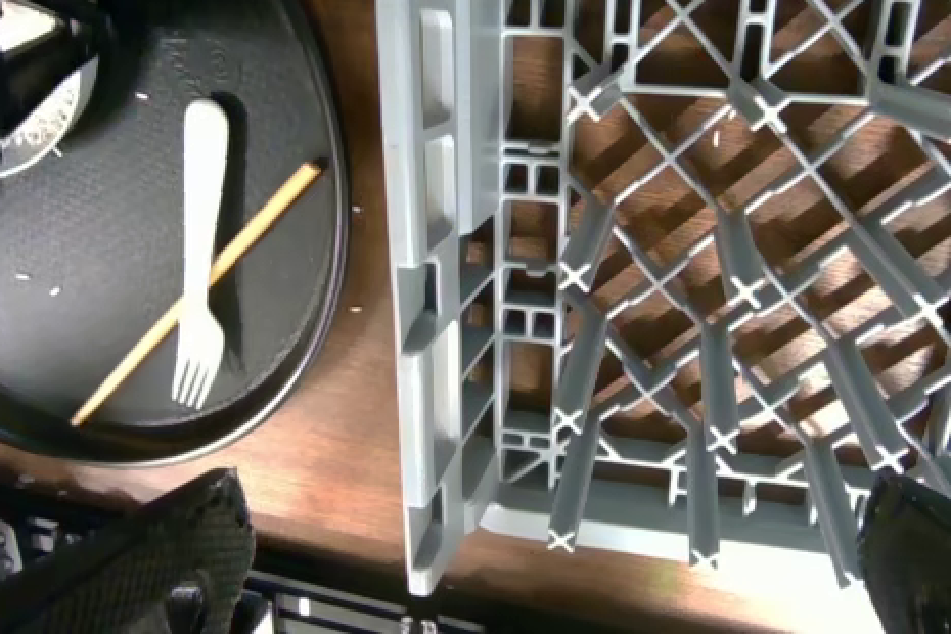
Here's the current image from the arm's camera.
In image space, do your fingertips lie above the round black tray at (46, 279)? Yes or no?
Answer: no
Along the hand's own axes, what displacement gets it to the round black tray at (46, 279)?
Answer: left 0.286 meters, then down 0.088 meters, then forward 0.256 meters
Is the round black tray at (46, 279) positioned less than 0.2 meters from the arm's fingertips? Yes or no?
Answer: no
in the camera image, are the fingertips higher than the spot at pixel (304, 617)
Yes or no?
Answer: yes
